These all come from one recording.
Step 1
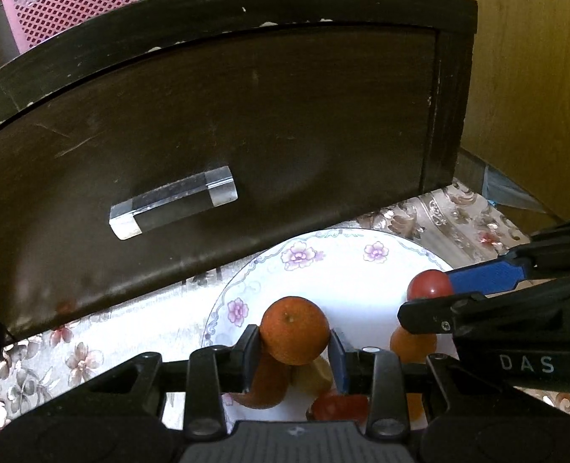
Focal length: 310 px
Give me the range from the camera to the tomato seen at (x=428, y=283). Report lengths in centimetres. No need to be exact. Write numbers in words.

sixteen centimetres

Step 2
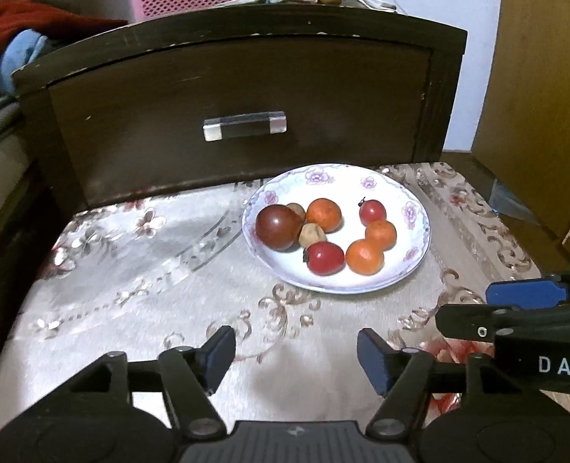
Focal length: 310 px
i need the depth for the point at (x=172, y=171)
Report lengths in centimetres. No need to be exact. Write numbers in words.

thirty-six centimetres

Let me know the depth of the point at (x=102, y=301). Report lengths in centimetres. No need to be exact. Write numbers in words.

twenty-six centimetres

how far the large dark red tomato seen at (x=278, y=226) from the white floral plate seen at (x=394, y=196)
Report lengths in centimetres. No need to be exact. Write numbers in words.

fourteen centimetres

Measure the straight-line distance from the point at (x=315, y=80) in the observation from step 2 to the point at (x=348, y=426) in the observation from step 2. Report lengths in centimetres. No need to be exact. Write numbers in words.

thirty-three centimetres

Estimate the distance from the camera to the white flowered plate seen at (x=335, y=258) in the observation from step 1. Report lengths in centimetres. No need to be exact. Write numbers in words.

twenty-four centimetres

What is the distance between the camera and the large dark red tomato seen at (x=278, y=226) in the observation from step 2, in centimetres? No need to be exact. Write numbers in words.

twenty-seven centimetres

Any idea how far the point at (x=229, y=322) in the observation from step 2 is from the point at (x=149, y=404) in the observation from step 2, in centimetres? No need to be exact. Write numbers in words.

ten centimetres

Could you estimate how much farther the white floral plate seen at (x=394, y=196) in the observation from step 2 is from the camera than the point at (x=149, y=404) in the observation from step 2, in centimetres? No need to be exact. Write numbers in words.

fourteen centimetres

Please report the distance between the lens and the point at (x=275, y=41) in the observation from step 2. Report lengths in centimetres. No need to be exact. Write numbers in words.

twenty-eight centimetres

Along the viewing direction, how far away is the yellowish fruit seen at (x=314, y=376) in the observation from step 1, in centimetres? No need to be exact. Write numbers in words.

seventeen centimetres

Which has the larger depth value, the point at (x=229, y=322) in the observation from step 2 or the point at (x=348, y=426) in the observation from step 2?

the point at (x=229, y=322) in the observation from step 2

